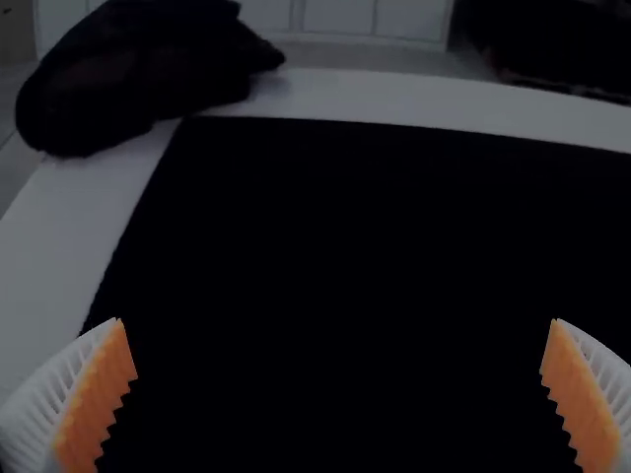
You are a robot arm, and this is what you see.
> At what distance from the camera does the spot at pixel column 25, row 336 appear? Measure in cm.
I'd estimate 44.1 cm.
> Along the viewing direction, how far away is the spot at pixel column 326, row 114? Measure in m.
It's about 0.835 m away.
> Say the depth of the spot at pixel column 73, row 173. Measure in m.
I'd estimate 0.665 m.
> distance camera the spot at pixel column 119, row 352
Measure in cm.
It's roughly 11.4 cm from the lens.
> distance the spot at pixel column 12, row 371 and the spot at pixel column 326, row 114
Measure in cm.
Looks like 60.9 cm.
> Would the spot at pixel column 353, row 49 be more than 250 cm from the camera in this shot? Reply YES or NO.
YES
